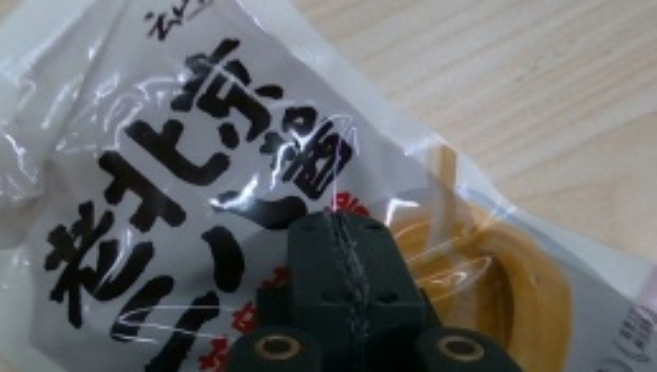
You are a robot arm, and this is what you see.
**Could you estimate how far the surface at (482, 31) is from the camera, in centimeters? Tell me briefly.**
Along the camera's viewing axis, the surface at (482, 31) is 14.2 centimeters out.

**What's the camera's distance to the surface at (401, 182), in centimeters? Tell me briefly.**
From the lens, the surface at (401, 182) is about 10.3 centimeters away.

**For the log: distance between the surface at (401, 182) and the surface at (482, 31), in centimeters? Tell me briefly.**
The straight-line distance between the surface at (401, 182) and the surface at (482, 31) is 5.9 centimeters.

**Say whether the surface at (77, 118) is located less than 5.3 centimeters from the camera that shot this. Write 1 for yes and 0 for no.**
0

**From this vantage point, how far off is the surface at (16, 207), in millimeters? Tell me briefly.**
In this image, the depth of the surface at (16, 207) is roughly 90 millimeters.

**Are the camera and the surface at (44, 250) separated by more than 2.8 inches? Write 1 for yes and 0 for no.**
1

